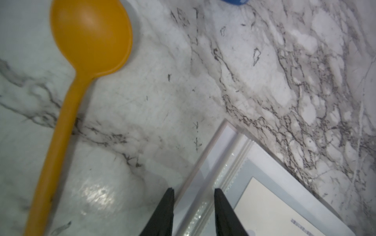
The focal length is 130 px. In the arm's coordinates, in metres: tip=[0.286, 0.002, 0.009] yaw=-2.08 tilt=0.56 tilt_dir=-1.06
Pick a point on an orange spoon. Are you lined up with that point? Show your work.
Orange spoon: at (70, 106)
Going straight down, the gripper lands at: (192, 195)
Error right in the picture ~ -0.069 m
Error up in the picture ~ 0.058 m
Picture right, in the arm's axes = (cos(yaw), sin(yaw)) = (cos(-2.08), sin(-2.08)) = (-0.487, -0.873)
Picture up, in the arm's axes = (-sin(yaw), cos(yaw)) = (0.873, -0.487)
Move = error right * picture right + error up * picture up = -0.069 * (-0.487, -0.873) + 0.058 * (0.873, -0.487) = (0.084, 0.032) m
New position = tip + move = (0.286, 0.002) + (0.084, 0.032) = (0.370, 0.034) m
Length of the move = sqrt(0.084**2 + 0.032**2) = 0.090 m
Lined up (within 0.02 m)? 0.090 >= 0.02, so no
